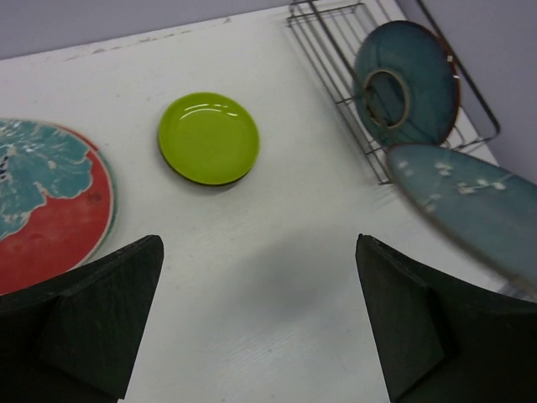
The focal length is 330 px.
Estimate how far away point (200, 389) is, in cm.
41.8
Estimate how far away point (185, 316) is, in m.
0.435
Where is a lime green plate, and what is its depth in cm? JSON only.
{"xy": [208, 137], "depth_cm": 50.1}
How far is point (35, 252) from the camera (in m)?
0.376
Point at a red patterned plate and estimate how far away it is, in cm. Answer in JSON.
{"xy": [50, 218], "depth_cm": 39.2}
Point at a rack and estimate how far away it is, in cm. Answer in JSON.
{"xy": [336, 59], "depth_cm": 65.3}
